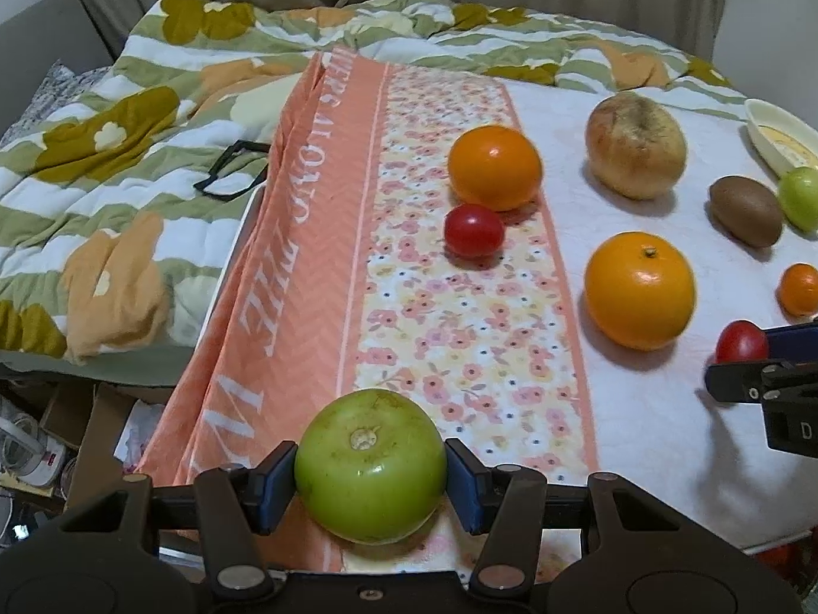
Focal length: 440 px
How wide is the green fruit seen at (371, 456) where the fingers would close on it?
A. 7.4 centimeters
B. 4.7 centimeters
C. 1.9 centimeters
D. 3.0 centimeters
B. 4.7 centimeters
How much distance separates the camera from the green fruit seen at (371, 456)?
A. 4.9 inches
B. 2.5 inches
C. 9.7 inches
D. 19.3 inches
A. 4.9 inches
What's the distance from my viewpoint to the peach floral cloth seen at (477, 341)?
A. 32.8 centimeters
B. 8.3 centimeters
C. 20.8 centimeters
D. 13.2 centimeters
C. 20.8 centimeters
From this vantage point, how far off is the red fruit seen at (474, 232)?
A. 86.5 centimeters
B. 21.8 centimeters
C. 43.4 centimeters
B. 21.8 centimeters
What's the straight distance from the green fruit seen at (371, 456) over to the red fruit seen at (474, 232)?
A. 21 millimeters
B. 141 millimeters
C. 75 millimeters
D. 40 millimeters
B. 141 millimeters
